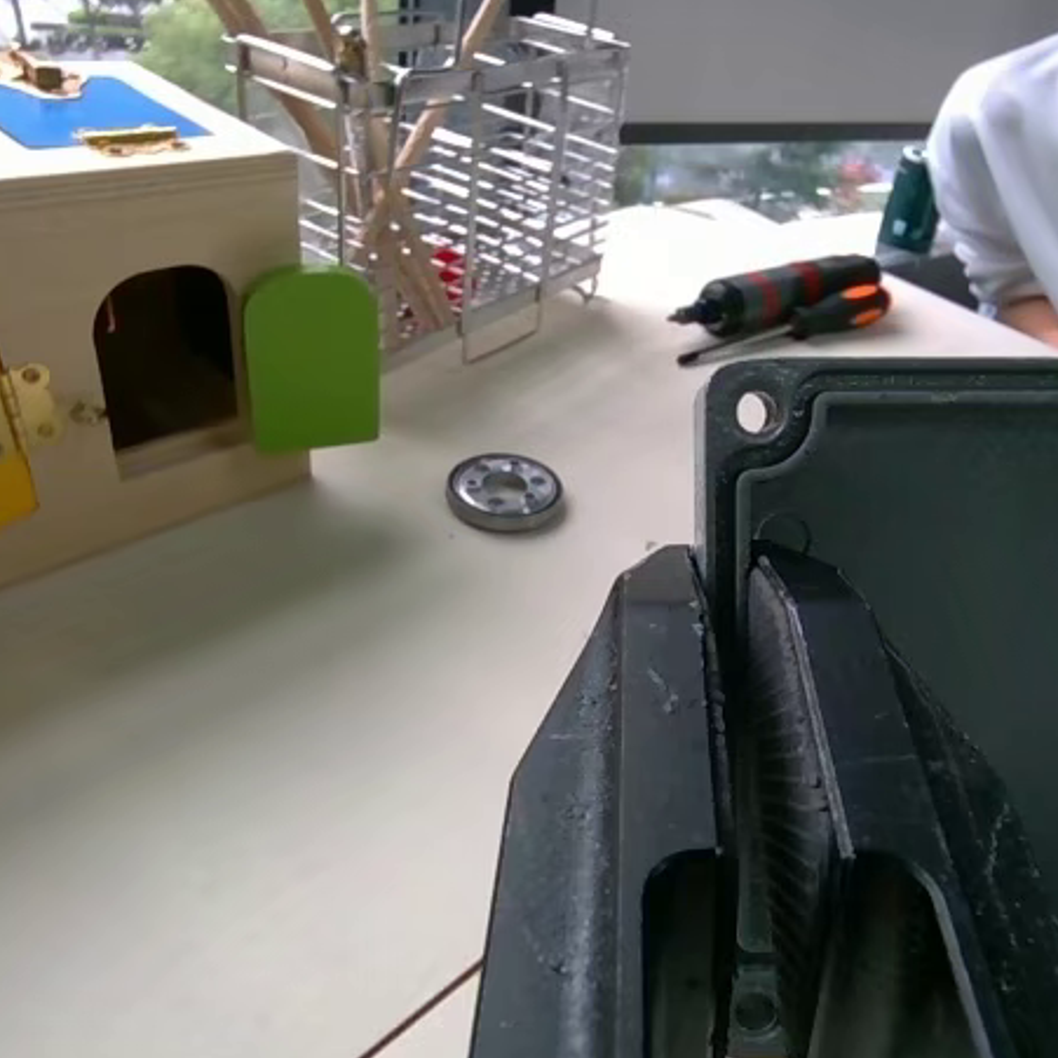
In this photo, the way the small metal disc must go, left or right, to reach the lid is right.
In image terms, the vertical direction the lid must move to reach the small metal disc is up.
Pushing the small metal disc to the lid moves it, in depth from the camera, closer
